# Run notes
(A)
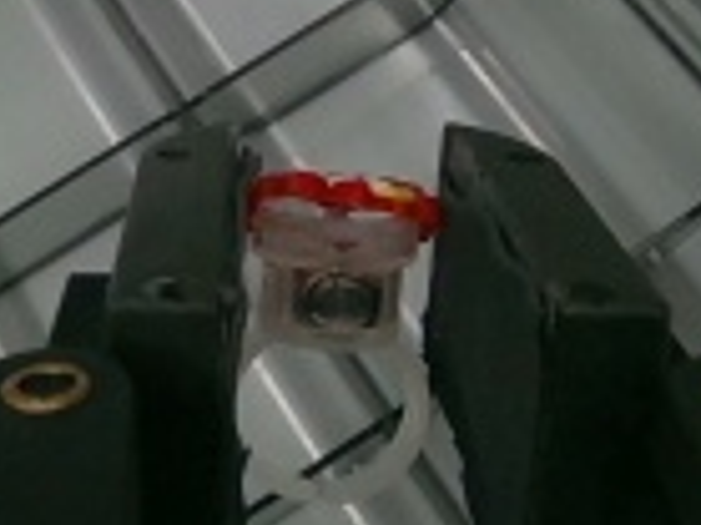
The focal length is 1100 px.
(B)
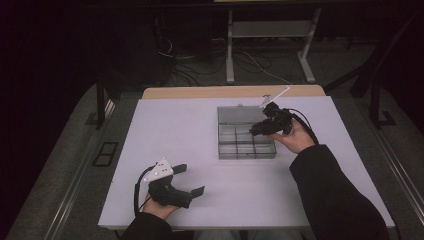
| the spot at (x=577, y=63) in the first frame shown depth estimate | 20.0 centimeters. |
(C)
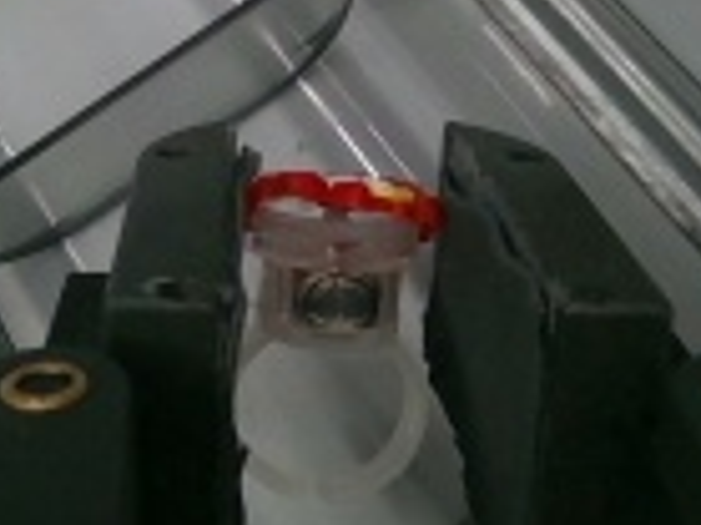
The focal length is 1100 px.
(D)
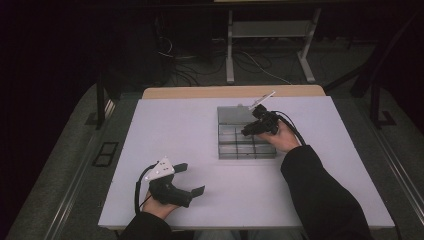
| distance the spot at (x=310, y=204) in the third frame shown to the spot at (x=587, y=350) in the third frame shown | 2.9 centimeters. |
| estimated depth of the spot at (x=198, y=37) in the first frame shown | 20.6 centimeters. |
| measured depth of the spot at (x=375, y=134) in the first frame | 20.0 centimeters. |
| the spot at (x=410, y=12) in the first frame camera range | 19.6 centimeters. |
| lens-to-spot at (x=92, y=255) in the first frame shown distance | 19.5 centimeters. |
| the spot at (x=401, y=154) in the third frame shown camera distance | 14.1 centimeters. |
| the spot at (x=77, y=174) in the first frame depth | 17.5 centimeters. |
